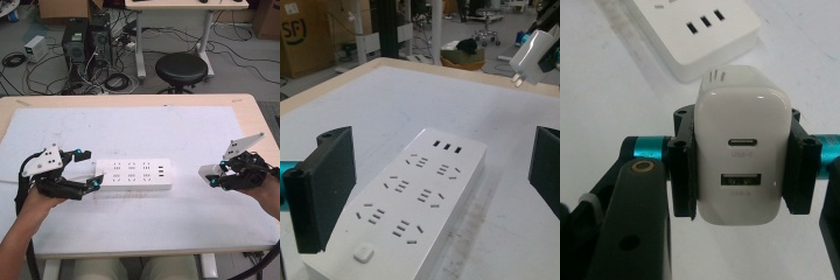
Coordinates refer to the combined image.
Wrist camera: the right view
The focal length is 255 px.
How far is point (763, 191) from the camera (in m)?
0.094
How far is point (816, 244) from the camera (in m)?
0.200
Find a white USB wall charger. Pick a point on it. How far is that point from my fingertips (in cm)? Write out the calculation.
Where the fingertips would meet: at (733, 154), depth: about 11.2 cm
White USB wall charger: at (741, 154), depth: about 8.9 cm
Forward = object depth - fingertip depth = 8.9 - 11.2 = -2.3 cm
Right of the fingertips: about 0.1 cm
Down from the fingertips: about -0.1 cm
Distance = sqrt(forward^2 + right^2 + down^2) = sqrt((-2.3)^2 + 0.1^2 + (-0.1)^2) = 2.3 cm
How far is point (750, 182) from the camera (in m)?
0.092
